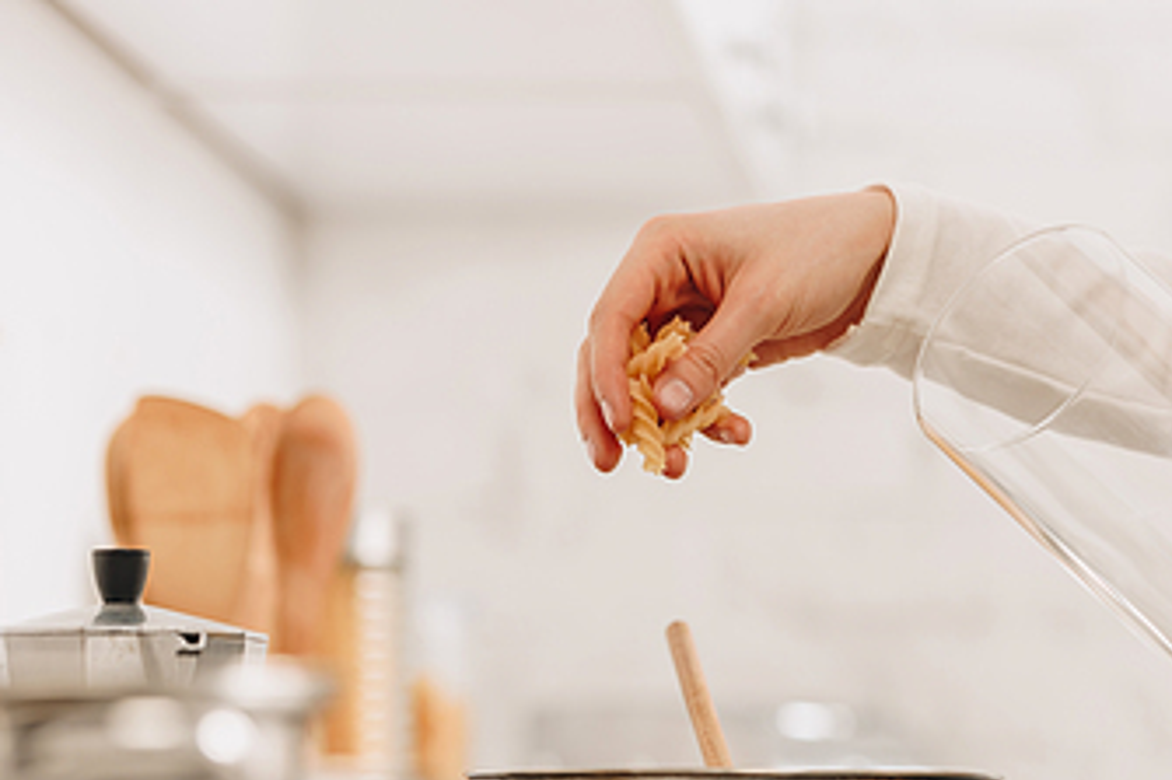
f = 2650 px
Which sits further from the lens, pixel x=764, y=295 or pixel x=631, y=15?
pixel x=631, y=15
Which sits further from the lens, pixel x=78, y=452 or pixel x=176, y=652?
pixel x=78, y=452
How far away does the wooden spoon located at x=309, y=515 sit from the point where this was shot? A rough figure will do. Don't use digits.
one hundred fifty-three centimetres
